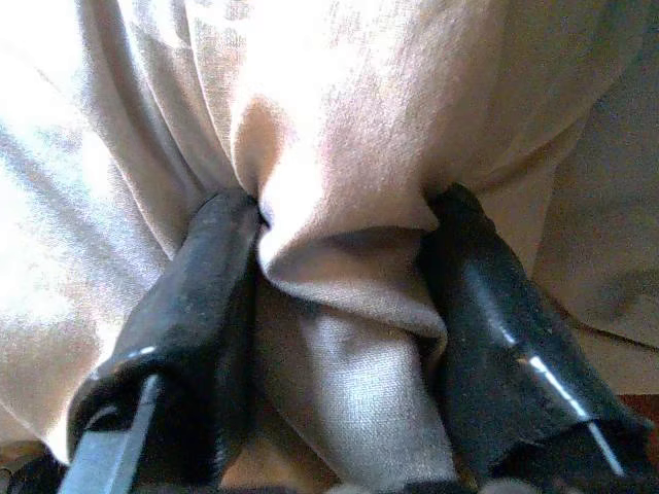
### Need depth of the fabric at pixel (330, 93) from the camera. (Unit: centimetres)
5.7 centimetres

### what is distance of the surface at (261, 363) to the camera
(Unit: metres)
0.071 metres

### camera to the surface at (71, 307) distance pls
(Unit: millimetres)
79 millimetres

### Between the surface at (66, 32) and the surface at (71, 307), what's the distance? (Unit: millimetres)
52 millimetres

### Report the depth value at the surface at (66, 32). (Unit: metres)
0.077 metres

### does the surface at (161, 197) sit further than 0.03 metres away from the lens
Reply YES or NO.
YES

